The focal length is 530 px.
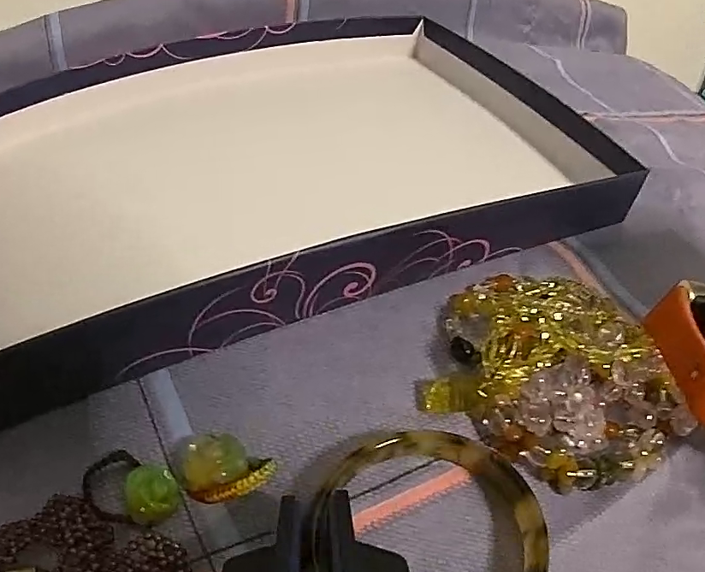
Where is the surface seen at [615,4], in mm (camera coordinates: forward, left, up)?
(520, -323, 359)

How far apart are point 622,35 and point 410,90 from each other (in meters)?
0.421

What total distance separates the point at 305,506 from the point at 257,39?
10.13 inches

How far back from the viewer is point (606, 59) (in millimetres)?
420

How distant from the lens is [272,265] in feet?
0.462

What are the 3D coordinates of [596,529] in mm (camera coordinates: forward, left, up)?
(126, -72, -66)

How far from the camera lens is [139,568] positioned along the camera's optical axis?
10.5 centimetres

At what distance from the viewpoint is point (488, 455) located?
0.138m

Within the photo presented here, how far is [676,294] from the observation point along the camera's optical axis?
0.493 ft

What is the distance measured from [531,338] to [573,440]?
3.3 cm

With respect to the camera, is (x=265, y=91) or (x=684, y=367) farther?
(x=265, y=91)

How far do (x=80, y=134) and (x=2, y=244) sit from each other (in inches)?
3.25

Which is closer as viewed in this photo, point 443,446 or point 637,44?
point 443,446

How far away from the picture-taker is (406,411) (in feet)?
0.486

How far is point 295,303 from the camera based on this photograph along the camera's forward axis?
0.158 meters

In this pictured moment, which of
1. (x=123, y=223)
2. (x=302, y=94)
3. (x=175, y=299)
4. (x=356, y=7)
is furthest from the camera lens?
(x=356, y=7)

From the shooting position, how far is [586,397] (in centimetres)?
14.4

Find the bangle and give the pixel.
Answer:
(512,527)
